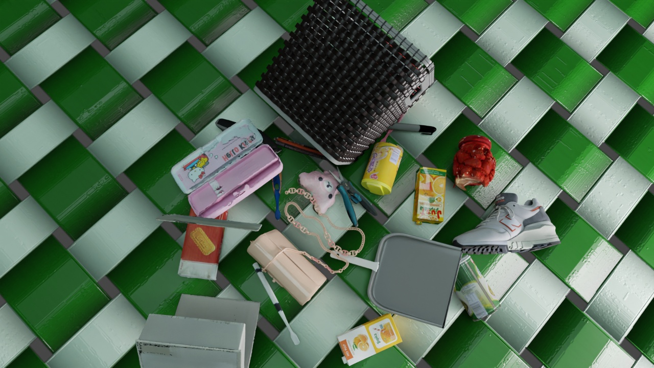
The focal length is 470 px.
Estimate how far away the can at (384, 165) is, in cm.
102.1
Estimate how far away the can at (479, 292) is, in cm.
96.9
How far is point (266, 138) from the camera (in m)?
1.000
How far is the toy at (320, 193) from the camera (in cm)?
101.1
